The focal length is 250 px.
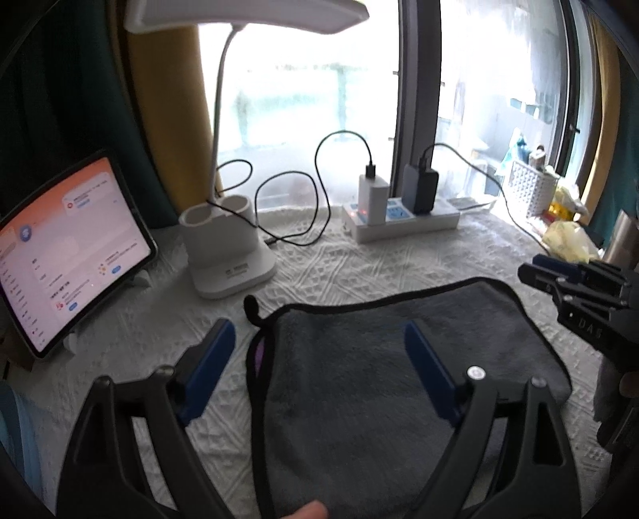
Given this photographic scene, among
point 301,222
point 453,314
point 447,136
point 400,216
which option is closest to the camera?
point 453,314

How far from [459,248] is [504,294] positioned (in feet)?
0.350

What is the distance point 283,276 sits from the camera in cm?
28.5

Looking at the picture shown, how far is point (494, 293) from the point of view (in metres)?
0.239

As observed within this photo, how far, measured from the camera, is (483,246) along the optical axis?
32.4 centimetres

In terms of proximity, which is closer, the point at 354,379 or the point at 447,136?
the point at 354,379

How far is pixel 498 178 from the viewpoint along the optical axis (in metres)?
0.437

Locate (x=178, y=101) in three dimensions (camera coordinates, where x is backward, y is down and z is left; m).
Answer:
(-0.224, -0.199, 0.176)

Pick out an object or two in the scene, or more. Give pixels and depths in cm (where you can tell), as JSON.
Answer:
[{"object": "power strip", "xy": [400, 219], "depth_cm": 33.5}, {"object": "tablet", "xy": [67, 251]}, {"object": "grey towel", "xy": [359, 375], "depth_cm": 18.0}]

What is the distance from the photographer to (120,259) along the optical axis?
9.58 inches

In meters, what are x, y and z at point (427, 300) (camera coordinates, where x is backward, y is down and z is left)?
(-0.242, 0.045, -0.118)

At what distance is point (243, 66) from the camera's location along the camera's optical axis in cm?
31.8

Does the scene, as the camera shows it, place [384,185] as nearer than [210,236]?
No

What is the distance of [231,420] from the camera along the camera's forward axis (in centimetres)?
15.2

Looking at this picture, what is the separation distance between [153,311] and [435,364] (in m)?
0.281

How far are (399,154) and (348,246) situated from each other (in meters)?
0.317

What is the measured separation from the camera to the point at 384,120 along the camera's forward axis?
17.98 inches

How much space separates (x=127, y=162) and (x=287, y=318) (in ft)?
0.999
